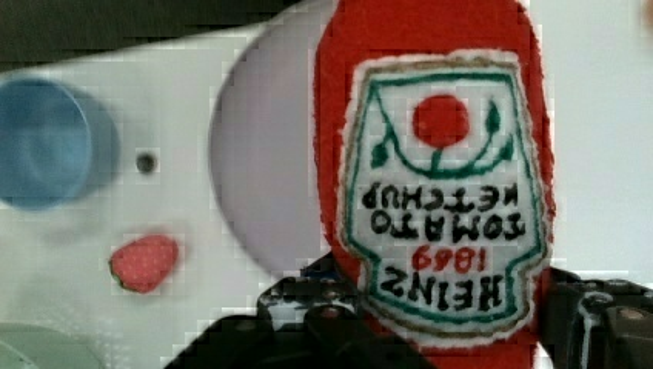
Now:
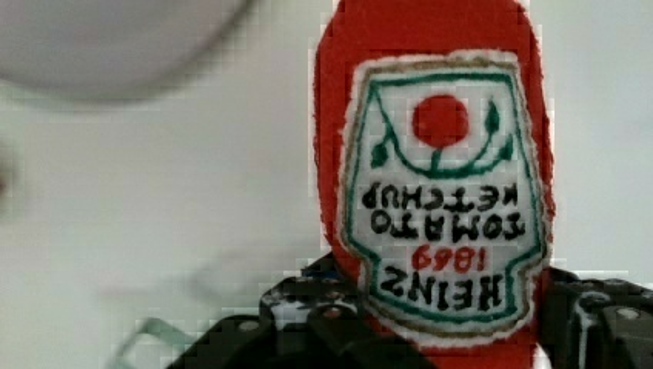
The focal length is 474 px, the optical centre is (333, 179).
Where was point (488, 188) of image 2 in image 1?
moved
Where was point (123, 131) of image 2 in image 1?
out of view
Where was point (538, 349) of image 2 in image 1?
moved
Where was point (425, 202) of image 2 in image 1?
moved
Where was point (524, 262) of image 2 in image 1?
moved
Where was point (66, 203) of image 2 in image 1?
out of view
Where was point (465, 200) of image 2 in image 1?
moved
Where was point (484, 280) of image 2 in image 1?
moved
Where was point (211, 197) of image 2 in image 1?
out of view
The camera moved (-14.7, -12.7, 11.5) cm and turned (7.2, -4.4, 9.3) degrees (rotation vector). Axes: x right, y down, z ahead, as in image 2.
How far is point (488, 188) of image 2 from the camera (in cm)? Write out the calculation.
Match in image 1: it moved, so can't triangulate
Depth ≈ 13.0 cm
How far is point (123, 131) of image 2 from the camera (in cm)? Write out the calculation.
Match in image 1: out of view, so can't triangulate
Depth ≈ 28.7 cm
